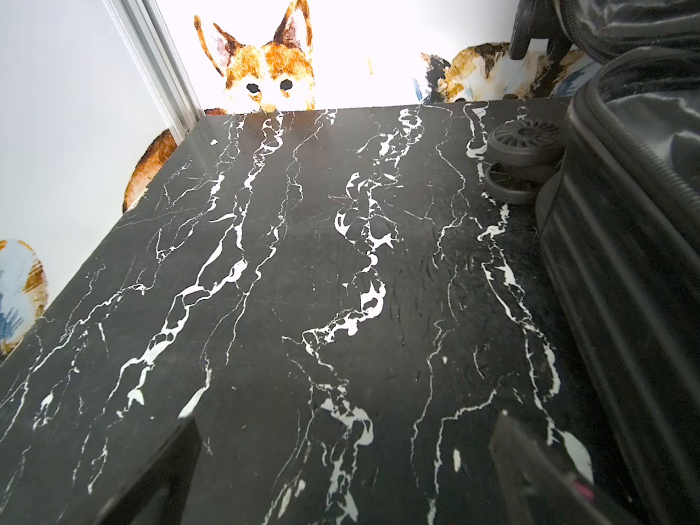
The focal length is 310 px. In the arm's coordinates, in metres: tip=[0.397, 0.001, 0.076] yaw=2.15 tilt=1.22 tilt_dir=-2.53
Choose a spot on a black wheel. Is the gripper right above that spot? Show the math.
Black wheel: pixel (524, 141)
Spot straight below the gripper: (362, 478)
Gap right in the image ≈ 0.124 m
Gap up in the image ≈ 0.179 m
Image right, in the arm's axes = (cos(yaw), sin(yaw)) = (cos(2.15), sin(2.15)) = (-0.547, 0.837)
Image up, in the arm's axes = (-sin(yaw), cos(yaw)) = (-0.837, -0.547)
Move = gap right * image right + gap up * image up = 0.124 * (-0.547, 0.837) + 0.179 * (-0.837, -0.547) = (-0.218, 0.006) m
New position = tip + move = (0.397, 0.001) + (-0.218, 0.006) = (0.179, 0.007) m
Distance to move = sqrt((-0.218)^2 + 0.006^2) = 0.218 m
Lined up (within 0.02 m)? 0.218 >= 0.02, so no
